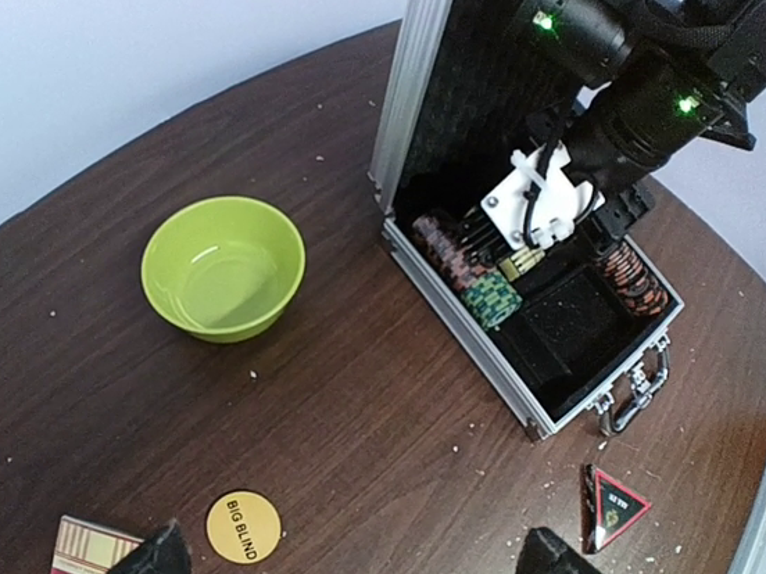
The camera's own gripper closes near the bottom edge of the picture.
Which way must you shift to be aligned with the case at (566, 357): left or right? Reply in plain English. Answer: Confirmed: right.
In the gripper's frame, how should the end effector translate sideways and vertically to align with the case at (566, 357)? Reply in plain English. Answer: To line the gripper up with the case at (566, 357) in its own frame, it should move 0.170 metres to the right and 0.085 metres down.
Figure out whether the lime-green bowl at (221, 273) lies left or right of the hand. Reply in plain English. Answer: The answer is left.
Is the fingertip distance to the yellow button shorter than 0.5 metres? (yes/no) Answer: Yes.
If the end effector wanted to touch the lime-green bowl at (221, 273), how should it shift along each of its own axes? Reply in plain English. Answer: You'd move 0.102 metres to the left, 0.027 metres down and 0.267 metres forward.
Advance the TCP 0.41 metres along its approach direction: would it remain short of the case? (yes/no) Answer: No.
